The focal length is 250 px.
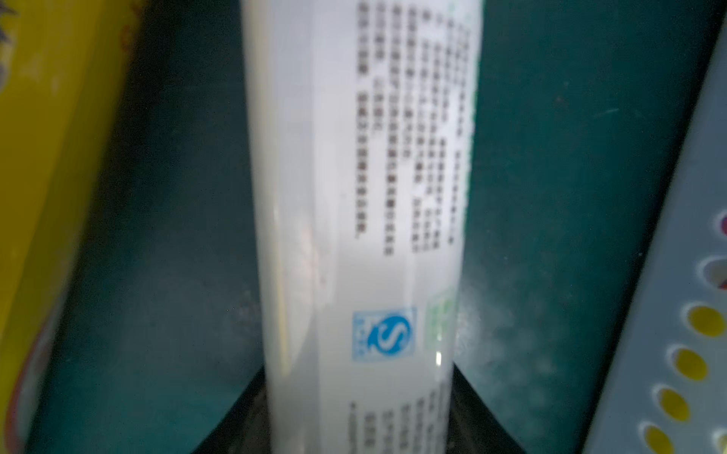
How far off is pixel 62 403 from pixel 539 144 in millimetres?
188

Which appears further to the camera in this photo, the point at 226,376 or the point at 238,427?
the point at 226,376

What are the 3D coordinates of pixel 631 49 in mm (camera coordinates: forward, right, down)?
(85, 91, -53)

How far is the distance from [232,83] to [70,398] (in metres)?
0.118

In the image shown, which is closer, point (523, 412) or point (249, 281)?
point (249, 281)

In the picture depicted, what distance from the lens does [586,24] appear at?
0.082 metres

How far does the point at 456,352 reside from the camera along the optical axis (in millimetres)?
102

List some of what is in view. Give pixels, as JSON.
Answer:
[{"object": "slim white cylindrical plastic-wrap roll", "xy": [354, 196]}]

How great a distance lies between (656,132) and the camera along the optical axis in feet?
0.301

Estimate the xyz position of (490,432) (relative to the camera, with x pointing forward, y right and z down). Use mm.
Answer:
(60, 31, 47)

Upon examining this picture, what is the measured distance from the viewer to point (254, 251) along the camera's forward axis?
0.283 feet

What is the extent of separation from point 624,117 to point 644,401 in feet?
0.310

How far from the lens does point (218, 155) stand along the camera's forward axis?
7.9 centimetres

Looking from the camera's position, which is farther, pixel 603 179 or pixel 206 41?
pixel 603 179

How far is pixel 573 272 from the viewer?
0.100 metres

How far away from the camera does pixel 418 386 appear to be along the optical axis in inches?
2.39

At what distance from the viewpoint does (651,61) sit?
0.284 feet

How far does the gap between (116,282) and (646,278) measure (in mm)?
186
